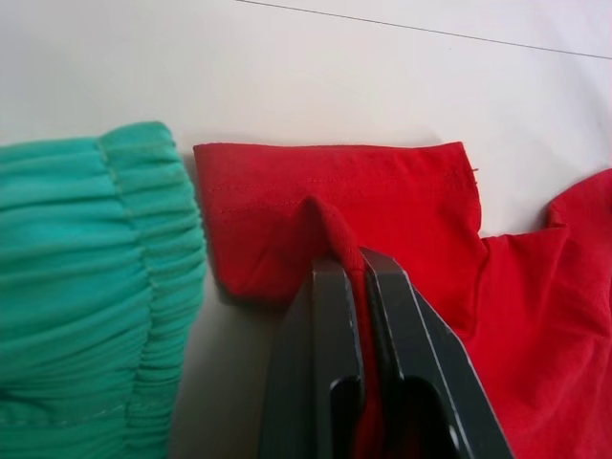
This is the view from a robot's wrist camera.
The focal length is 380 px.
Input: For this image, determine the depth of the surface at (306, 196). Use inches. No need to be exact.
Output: Approx. 4 inches.
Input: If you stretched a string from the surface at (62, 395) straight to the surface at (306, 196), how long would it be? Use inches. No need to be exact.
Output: Approx. 3 inches.
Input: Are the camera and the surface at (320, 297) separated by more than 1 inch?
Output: Yes.
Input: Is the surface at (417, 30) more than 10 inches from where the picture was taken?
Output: No.
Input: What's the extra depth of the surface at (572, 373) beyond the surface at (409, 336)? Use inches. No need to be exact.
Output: Approx. 3 inches.
